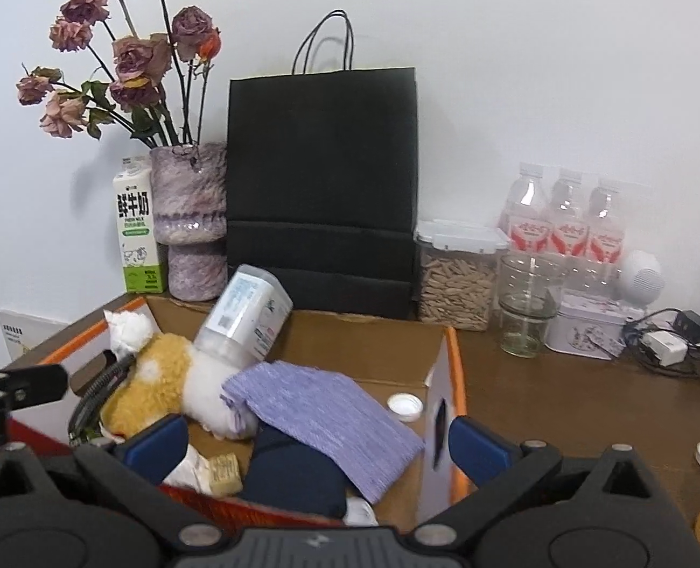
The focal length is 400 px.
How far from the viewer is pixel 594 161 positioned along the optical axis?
1.626ft

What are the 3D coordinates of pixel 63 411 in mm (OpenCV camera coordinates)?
(-242, 103, 264)

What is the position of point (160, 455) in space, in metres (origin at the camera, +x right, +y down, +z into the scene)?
(-0.055, 0.049, 0.100)

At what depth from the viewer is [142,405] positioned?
263 millimetres

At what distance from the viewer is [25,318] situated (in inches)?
34.75

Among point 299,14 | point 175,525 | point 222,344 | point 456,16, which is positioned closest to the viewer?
point 175,525

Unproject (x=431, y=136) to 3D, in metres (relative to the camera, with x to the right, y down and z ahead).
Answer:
(0.119, -0.214, 0.547)

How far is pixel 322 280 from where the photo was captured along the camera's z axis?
525mm

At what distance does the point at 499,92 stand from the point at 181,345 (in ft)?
1.71

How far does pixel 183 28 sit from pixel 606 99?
0.58 meters

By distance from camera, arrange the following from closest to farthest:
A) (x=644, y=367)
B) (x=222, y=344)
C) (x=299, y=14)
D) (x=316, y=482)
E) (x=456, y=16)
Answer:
(x=316, y=482), (x=222, y=344), (x=644, y=367), (x=456, y=16), (x=299, y=14)

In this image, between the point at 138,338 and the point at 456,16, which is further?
the point at 456,16

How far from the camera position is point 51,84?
45.8cm

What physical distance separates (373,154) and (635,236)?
1.405ft

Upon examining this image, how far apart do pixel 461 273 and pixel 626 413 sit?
10.31 inches

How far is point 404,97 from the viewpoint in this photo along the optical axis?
42.6 cm

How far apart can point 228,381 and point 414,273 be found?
0.29 metres

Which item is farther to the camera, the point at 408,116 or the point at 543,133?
the point at 543,133

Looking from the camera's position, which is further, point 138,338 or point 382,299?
point 382,299

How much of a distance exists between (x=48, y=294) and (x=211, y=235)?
0.66 metres

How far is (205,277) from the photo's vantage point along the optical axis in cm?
58.2

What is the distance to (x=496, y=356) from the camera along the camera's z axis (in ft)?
1.48

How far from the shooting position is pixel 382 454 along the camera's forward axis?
25.3 centimetres
